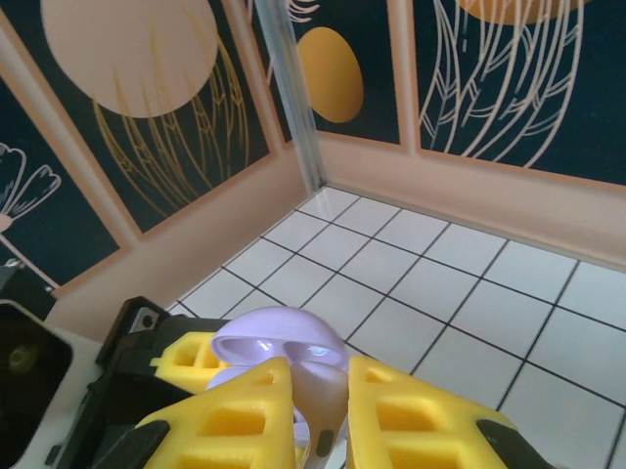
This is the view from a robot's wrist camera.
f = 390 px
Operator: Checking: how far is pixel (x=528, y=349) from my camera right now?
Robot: around 0.469 metres
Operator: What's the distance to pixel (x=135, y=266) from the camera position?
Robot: around 0.676 metres
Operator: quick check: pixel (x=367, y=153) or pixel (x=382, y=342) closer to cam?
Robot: pixel (x=382, y=342)
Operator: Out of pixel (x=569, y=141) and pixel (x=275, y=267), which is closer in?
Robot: pixel (x=569, y=141)
